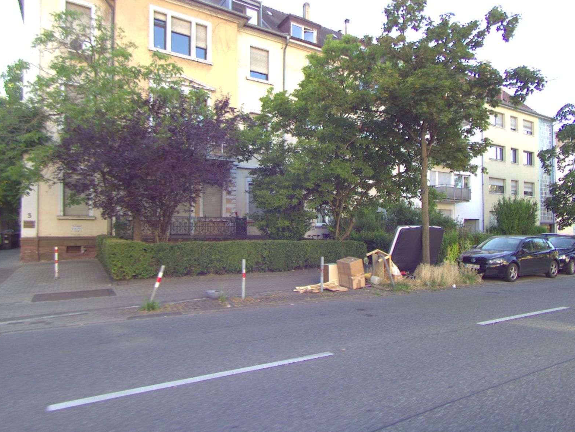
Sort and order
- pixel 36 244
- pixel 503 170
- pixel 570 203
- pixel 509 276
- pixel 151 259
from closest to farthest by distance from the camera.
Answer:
pixel 151 259
pixel 509 276
pixel 36 244
pixel 570 203
pixel 503 170

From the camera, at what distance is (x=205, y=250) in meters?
10.8

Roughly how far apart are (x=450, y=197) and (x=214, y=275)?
21.3 meters

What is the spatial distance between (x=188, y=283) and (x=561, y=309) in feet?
28.1

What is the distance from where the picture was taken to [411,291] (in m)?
9.49

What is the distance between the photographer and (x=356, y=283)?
1001cm

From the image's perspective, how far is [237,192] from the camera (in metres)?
19.1

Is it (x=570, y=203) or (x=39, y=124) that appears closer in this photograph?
(x=39, y=124)

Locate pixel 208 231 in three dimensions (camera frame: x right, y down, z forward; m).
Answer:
(-3.70, 0.72, 16.65)

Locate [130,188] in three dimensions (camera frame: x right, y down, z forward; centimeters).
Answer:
(-409, -68, 920)

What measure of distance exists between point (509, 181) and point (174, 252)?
33.0 metres

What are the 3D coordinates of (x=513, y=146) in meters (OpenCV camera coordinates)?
(20.48, -6.03, 33.62)

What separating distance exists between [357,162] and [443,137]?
2.79m

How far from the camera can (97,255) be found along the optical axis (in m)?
13.2

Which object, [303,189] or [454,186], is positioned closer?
[303,189]

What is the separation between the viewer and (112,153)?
860 centimetres

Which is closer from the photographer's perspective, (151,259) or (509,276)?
(151,259)

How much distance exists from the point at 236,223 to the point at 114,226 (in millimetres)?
5445

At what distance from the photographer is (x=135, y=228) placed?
1348cm

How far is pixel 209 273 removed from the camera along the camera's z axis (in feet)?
36.3

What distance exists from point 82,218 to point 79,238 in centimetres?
89

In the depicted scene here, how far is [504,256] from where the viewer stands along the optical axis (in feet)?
39.9

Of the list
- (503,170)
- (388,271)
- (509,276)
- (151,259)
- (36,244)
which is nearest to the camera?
(151,259)
